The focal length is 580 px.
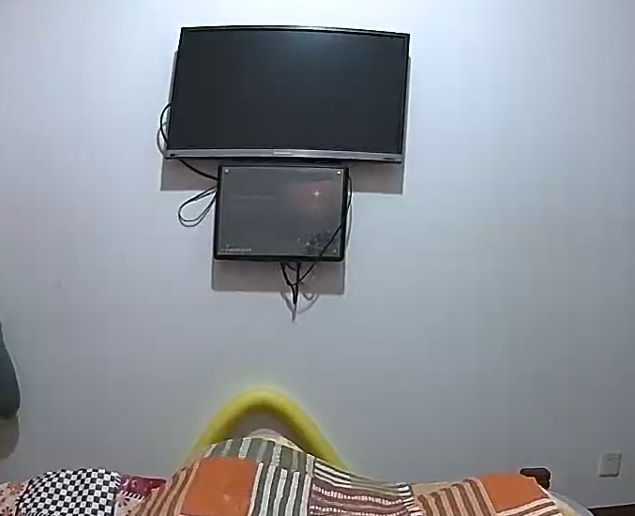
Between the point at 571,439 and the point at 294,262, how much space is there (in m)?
1.15

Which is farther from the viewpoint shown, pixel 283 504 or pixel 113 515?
pixel 113 515

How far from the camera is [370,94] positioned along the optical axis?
5.737 ft

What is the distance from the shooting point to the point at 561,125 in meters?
1.84

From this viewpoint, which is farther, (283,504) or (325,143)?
(325,143)

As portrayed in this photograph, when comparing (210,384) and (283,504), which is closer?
(283,504)

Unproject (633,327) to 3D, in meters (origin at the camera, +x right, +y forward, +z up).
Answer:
(1.123, 1.836, -0.214)

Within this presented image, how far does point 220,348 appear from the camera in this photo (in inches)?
69.98

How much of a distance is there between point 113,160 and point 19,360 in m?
0.71

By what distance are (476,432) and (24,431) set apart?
1.56 meters

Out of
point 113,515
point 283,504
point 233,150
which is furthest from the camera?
point 233,150

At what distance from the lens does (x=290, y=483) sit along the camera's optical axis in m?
0.98

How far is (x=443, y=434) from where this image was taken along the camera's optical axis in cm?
180.5

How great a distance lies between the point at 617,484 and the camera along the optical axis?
183.5cm

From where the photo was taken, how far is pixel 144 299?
177.0cm

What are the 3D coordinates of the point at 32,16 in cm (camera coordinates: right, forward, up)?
(-104.9, 178.2, 91.8)

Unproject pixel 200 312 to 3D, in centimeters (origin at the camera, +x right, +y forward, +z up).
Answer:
(-36.7, 177.8, -15.9)

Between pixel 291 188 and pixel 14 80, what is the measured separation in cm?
109.8

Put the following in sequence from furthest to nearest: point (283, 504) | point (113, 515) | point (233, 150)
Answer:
point (233, 150) → point (113, 515) → point (283, 504)

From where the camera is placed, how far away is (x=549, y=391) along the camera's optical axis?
1820 mm

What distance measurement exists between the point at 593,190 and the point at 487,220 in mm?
415

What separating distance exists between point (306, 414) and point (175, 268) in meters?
0.62

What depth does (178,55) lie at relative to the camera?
1.73 meters
